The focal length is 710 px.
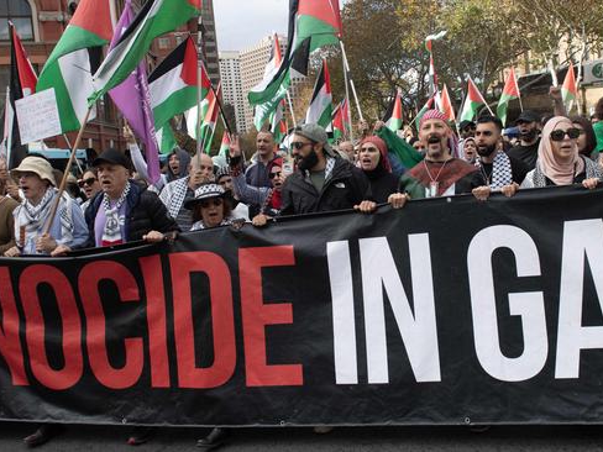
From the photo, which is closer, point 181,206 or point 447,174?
point 447,174

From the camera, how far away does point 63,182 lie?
4.49 meters

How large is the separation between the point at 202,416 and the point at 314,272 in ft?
3.62

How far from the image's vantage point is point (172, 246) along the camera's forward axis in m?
4.38

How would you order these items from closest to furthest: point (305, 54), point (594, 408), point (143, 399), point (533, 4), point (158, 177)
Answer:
point (594, 408) < point (143, 399) < point (158, 177) < point (305, 54) < point (533, 4)

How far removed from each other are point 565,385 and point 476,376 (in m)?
0.46

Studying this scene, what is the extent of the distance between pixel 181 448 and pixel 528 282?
7.29 ft

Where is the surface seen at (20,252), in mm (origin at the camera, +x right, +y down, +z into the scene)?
(-2008, 190, 5106)

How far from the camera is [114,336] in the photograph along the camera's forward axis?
4.46 metres

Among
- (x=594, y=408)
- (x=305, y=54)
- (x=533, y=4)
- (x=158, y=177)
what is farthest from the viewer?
(x=533, y=4)

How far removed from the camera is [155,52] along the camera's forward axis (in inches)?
2392

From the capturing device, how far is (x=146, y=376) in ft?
14.3

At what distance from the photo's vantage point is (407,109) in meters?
50.9

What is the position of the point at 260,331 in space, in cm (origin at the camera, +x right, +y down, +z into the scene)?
(-25, 63, 421)

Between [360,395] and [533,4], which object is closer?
[360,395]

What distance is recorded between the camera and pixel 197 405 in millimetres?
4267

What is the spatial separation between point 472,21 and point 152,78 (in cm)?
2854

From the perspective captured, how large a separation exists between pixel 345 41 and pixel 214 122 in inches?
1308

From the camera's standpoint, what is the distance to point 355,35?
4318 cm

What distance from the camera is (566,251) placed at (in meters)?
3.78

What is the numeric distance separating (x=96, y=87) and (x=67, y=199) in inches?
34.5

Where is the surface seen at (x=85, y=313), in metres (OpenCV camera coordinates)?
(-1.37, 0.55, 4.54)

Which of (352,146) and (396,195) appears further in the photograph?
(352,146)
